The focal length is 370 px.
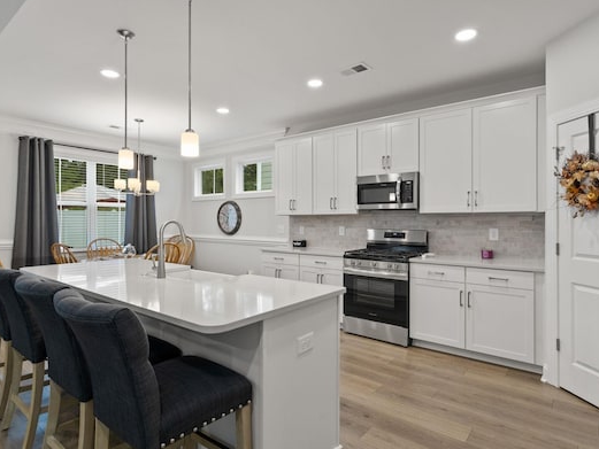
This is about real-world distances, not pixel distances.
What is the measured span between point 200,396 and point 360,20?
2479 millimetres

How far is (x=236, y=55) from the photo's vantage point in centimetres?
307

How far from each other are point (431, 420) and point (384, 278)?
5.36ft

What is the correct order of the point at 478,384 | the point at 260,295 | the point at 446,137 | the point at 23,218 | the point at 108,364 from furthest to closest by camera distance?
1. the point at 23,218
2. the point at 446,137
3. the point at 478,384
4. the point at 260,295
5. the point at 108,364

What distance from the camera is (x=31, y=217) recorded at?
16.7 feet

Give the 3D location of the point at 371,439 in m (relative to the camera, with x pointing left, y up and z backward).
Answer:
(-0.43, -1.28, -2.21)

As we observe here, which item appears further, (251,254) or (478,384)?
(251,254)

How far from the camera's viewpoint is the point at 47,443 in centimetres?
183

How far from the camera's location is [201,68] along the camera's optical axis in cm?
332

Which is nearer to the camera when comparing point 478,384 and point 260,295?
point 260,295

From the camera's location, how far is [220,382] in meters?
1.52

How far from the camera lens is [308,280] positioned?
4.56 metres

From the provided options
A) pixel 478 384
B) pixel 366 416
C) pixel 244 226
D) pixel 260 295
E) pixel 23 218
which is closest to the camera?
pixel 260 295

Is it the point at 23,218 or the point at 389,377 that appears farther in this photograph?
the point at 23,218

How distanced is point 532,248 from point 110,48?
13.6 feet

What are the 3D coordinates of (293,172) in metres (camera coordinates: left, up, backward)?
(0.08, 0.71, -5.00)

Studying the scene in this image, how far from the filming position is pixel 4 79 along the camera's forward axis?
360 centimetres

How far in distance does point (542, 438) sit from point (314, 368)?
1514mm

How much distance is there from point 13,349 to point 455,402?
2958 mm

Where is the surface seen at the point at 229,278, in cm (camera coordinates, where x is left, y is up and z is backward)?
(47, -36, -246)

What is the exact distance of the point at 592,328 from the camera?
2.55 m

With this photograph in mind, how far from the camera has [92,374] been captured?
1.45 meters

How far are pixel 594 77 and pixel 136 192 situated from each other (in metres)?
4.74
